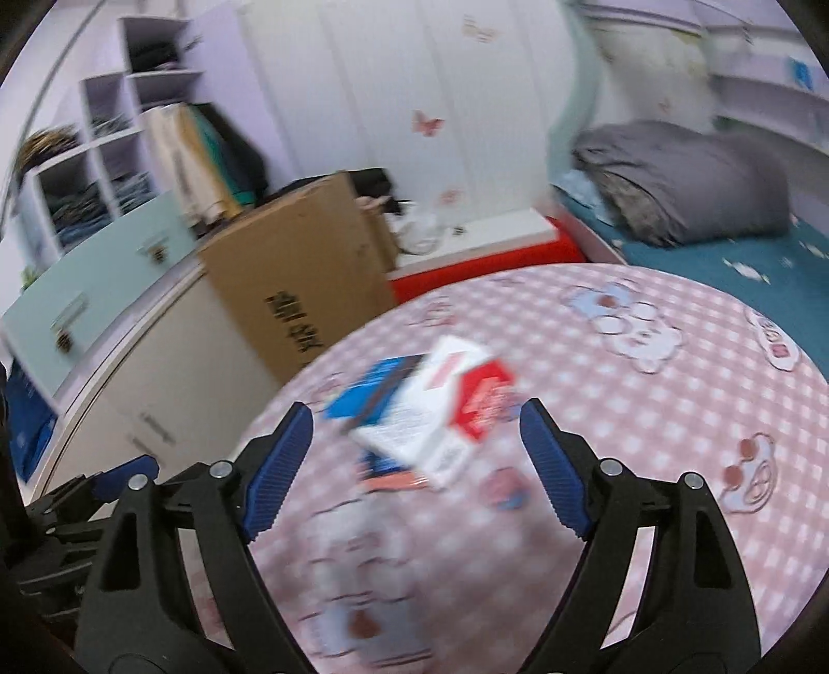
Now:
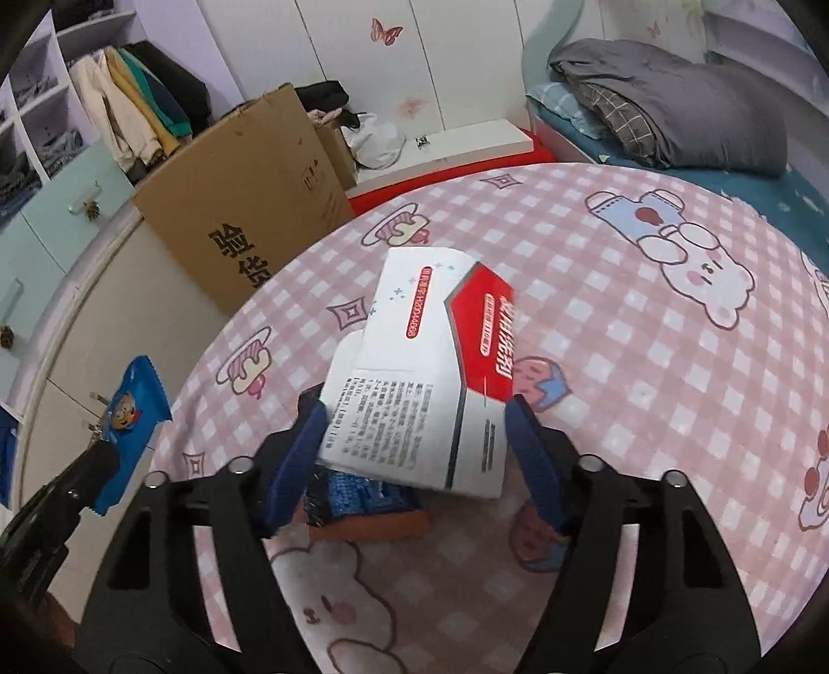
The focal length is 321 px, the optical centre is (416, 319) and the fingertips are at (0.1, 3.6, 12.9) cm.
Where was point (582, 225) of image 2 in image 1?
[554, 312]
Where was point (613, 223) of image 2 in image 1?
[577, 308]
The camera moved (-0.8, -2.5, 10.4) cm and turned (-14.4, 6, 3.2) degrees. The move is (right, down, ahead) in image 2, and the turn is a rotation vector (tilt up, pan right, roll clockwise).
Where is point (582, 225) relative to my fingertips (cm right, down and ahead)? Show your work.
Match in image 1: (554, 312)
Lens distortion: too large to triangulate
Depth by eye: about 17.9 cm
Right of the camera: about 10.6 cm
Down from the camera: about -6.0 cm
From the fingertips = (right, down, depth) - fingertips = (10.6, -6.0, 17.9) - (0.1, 3.6, 12.9) = (10.5, -9.6, 5.0) cm
Between the fingers? no
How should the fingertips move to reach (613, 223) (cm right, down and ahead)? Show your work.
Match in image 1: (577, 308)
Lens distortion: too large to triangulate
Depth by eye: about 17.3 cm
Right of the camera: about 12.8 cm
Down from the camera: about -6.2 cm
From the fingertips = (right, down, depth) - fingertips = (12.8, -6.2, 17.3) - (0.1, 3.6, 12.9) = (12.7, -9.8, 4.4) cm
Between the fingers? no
